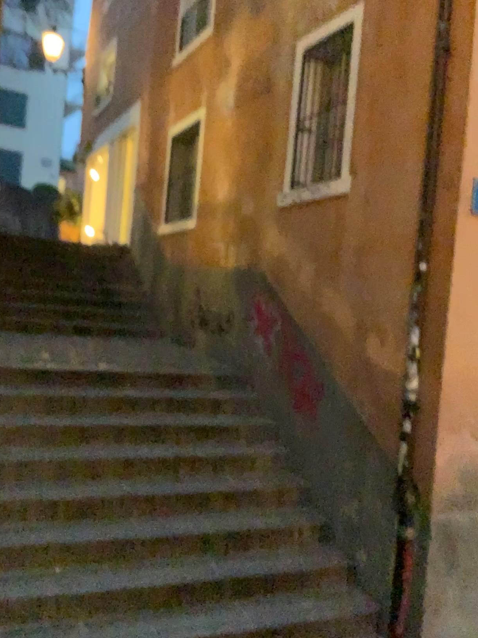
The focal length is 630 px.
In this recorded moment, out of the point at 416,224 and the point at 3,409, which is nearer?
the point at 416,224

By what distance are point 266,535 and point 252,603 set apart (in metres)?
0.60

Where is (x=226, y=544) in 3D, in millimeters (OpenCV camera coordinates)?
(-85, 1488, 4234)

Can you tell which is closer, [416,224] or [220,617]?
[220,617]

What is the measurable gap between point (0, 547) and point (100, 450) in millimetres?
1014

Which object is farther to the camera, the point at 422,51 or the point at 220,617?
the point at 422,51

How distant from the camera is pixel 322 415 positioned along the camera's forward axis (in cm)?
480

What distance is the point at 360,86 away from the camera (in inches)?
183

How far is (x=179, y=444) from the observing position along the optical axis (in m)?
4.84

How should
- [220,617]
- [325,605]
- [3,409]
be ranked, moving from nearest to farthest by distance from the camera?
[220,617], [325,605], [3,409]

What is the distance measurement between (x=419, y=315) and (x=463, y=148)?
105 centimetres

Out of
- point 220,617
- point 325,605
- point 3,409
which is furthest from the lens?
point 3,409

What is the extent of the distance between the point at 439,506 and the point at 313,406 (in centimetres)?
128

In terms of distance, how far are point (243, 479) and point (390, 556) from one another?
1217 mm

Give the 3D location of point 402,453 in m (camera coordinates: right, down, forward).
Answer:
(1.03, 0.85, 4.05)

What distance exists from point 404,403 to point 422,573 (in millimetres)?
1009

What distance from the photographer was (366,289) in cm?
444

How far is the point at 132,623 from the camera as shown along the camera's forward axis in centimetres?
346

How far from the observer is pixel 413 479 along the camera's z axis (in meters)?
3.85

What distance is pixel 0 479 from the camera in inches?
164

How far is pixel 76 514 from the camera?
4054 mm

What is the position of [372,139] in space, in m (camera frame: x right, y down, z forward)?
(0.95, -1.28, 4.48)

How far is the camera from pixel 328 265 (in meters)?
4.89
